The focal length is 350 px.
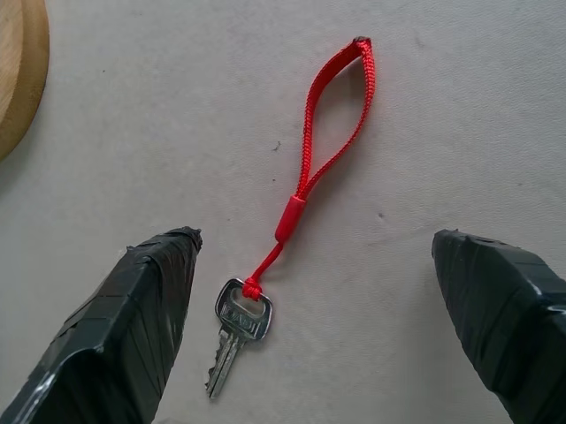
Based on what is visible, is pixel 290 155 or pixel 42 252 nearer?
pixel 290 155

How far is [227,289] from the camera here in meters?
0.138

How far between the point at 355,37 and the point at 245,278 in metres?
0.095

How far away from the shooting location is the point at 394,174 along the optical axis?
0.371 ft

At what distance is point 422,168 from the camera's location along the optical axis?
110 millimetres

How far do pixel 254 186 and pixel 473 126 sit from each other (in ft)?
0.248

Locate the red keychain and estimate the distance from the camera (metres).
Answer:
(311, 167), 0.124 metres

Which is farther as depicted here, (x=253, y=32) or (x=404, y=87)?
(x=253, y=32)

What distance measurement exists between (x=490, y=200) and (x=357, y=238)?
41 mm

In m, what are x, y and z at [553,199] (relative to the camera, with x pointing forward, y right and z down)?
(0.098, 0.079, -0.004)

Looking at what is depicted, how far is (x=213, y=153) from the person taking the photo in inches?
5.51

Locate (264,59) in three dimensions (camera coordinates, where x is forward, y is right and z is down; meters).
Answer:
(0.131, -0.005, -0.058)

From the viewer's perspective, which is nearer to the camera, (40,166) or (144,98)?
(144,98)

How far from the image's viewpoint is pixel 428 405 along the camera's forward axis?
108 millimetres

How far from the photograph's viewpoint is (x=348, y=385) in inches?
4.79

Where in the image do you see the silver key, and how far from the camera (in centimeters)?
(233, 332), 13.8 centimeters

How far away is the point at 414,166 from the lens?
111 millimetres

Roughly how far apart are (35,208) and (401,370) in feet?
0.611

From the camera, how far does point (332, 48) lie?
0.120m
